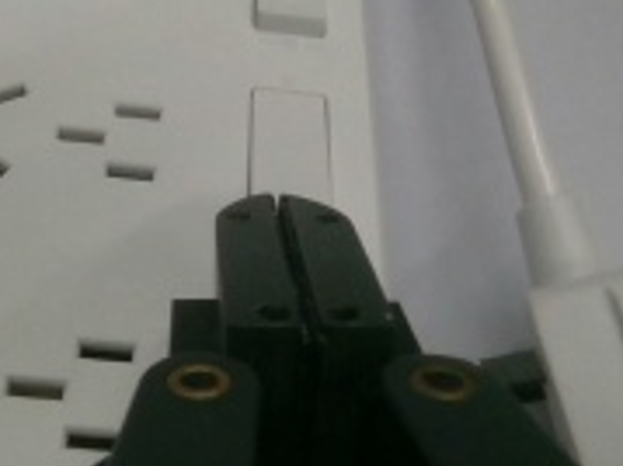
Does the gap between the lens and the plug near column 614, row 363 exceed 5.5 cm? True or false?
True

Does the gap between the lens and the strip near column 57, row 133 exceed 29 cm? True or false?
False

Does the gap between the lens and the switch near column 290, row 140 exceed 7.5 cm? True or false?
True

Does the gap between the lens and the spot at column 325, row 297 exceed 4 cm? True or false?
True

